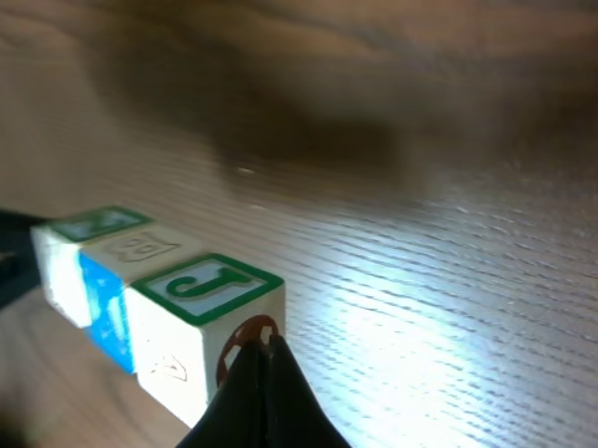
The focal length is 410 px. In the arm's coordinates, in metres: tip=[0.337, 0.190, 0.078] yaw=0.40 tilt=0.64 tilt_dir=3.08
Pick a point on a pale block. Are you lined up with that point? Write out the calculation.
Pale block: at (146, 249)
Going straight down, the gripper lands at: (370, 280)
Gap right in the picture ≈ -0.049 m
Gap up in the picture ≈ 0.021 m
Picture right, in the arm's axes = (cos(yaw), sin(yaw)) = (cos(0.40), sin(0.40)) = (0.921, 0.389)
Picture up, in the arm's axes = (-sin(yaw), cos(yaw)) = (-0.389, 0.921)
Move = gap right × picture right + gap up × picture up = -0.049 × (0.921, 0.389) + 0.021 × (-0.389, 0.921) = (-0.053, 0.000) m
New position = tip + move = (0.337, 0.190) + (-0.053, 0.000) = (0.284, 0.190) m
Distance to move = √((-0.053)² + 0.000²) = 0.053 m
Lined up (within 0.02 m)? 0.053 ≥ 0.02, so no
